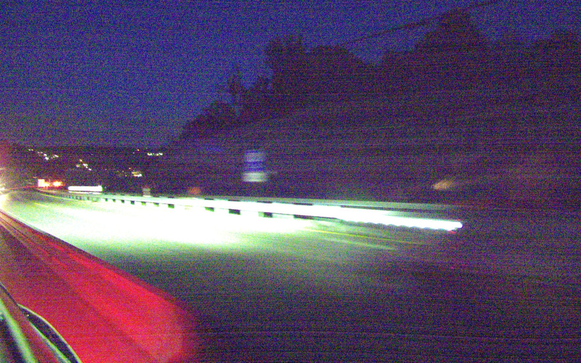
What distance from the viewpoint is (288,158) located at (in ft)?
222

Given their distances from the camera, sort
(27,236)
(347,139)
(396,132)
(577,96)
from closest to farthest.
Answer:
1. (27,236)
2. (577,96)
3. (396,132)
4. (347,139)

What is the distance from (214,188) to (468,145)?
190 ft

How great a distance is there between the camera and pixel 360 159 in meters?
55.4

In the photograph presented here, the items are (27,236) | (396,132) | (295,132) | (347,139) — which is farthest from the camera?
(295,132)

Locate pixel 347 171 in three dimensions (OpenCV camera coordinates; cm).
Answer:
(1165, -154, 5682)

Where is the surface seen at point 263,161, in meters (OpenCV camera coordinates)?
(-5.41, -4.44, 73.46)

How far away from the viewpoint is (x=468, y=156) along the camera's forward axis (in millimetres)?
43924

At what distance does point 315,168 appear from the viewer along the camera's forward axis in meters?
62.1

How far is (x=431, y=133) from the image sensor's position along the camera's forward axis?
48.6 metres

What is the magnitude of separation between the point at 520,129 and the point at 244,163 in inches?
2255

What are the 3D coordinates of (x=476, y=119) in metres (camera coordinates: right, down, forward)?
(27.94, -8.68, 44.27)

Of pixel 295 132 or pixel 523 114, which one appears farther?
pixel 295 132

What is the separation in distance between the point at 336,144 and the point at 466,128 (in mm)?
22621

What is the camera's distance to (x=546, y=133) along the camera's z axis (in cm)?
3896

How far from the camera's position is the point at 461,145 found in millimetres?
45064

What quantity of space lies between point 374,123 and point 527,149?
93.1 feet

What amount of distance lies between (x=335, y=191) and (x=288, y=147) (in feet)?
63.7

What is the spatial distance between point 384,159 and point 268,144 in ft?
98.9

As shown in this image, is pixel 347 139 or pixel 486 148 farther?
pixel 347 139

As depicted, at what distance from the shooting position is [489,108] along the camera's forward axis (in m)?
50.6

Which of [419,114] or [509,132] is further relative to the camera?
[419,114]

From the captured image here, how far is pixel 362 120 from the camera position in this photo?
67.3m
